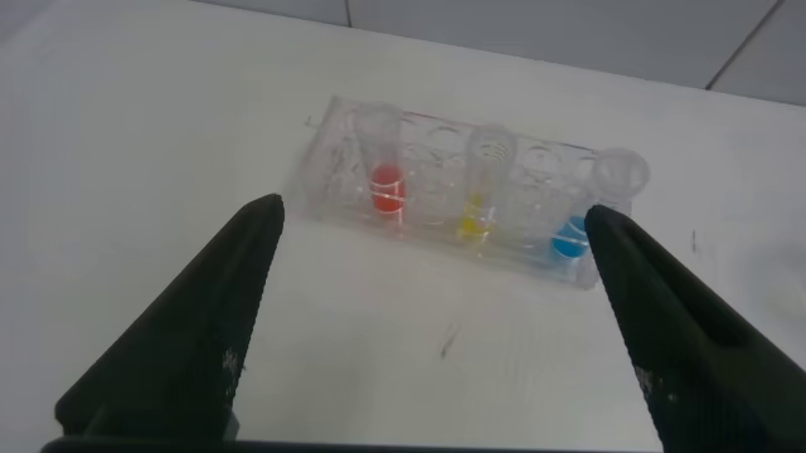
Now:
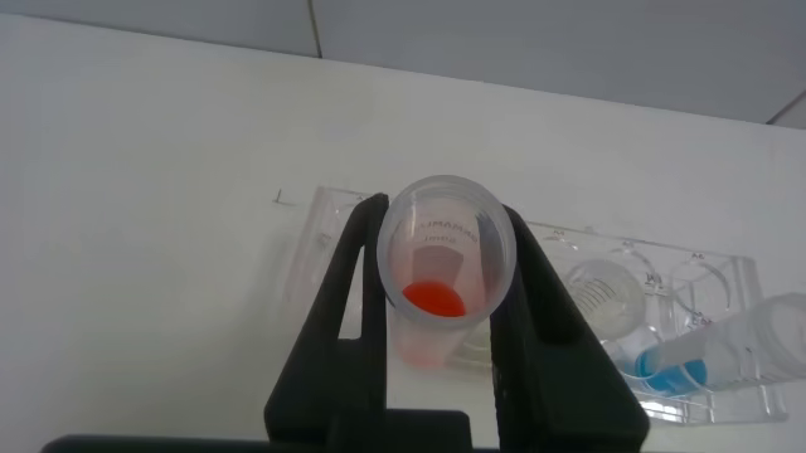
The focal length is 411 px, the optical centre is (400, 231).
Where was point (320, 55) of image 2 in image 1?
[350, 25]
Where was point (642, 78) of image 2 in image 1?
[598, 46]
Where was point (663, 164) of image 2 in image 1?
[609, 114]
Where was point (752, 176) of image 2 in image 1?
[683, 127]
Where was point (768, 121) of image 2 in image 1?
[705, 87]
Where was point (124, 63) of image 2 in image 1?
[198, 25]
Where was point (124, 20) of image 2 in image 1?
out of view
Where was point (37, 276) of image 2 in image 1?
[131, 164]
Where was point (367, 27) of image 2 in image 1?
[382, 0]
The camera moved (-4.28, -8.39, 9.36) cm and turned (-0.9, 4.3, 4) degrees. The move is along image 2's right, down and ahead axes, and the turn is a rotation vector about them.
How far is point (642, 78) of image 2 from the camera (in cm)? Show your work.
Match in image 1: (598, 46)
Lens distortion: small
With the camera's turn undone = (598, 46) rotated by (0.9, -4.3, -4) degrees = (549, 32)
Parallax in x = 549 - 642 = -93 px
Pixels from centre = 549 - 400 = 149 px
Depth = (focal length · move right - pixels from centre · move ahead) / parallax = (411 · (-4.28) - 149 · 9.36) / (-93) = (-1759.08 - 1394.64) / (-93) = -3153.72 / (-93) = 33.9 cm
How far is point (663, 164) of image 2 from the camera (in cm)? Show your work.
Match in image 1: (609, 114)
Lens distortion: small
With the camera's turn undone = (609, 114) rotated by (0.9, -4.3, -4) degrees = (564, 98)
Parallax in x = 564 - 663 = -99 px
Pixels from centre = 564 - 400 = 164 px
Depth = (focal length · move right - pixels from centre · move ahead) / parallax = (411 · (-4.28) - 164 · 9.36) / (-99) = (-1759.08 - 1535.04) / (-99) = -3294.12 / (-99) = 33.3 cm
